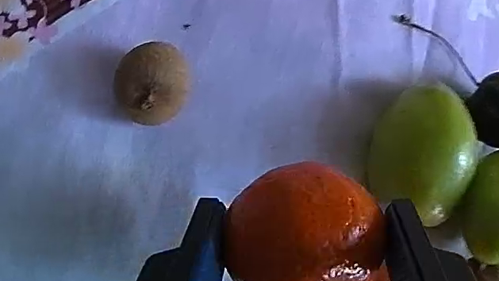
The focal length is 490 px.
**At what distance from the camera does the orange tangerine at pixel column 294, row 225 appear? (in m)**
0.105 meters

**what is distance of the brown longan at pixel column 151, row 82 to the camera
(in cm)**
14.5 centimeters

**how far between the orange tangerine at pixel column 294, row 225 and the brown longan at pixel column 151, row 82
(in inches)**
2.7 inches

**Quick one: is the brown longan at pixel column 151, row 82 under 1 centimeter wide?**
no

